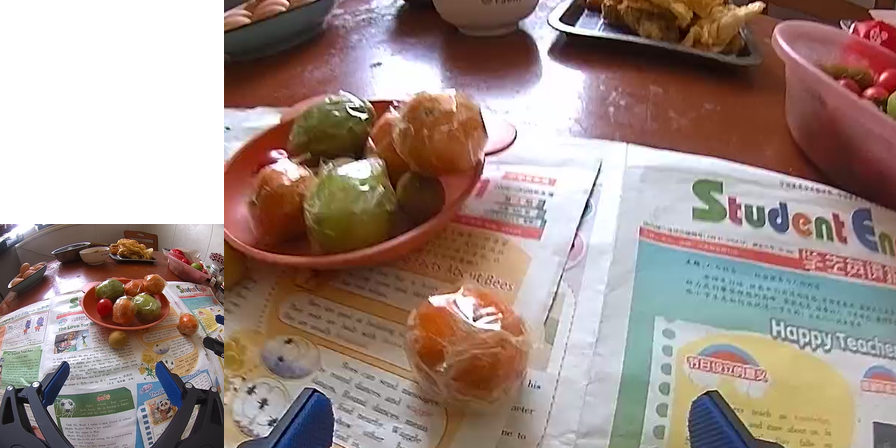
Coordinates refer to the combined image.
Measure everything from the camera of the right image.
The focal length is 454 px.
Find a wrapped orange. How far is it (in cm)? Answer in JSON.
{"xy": [468, 350], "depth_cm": 13.7}
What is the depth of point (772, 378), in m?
0.16
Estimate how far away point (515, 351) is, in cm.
14.1
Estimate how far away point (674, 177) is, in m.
0.23
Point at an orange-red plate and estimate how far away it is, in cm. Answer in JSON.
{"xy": [235, 221], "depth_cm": 21.1}
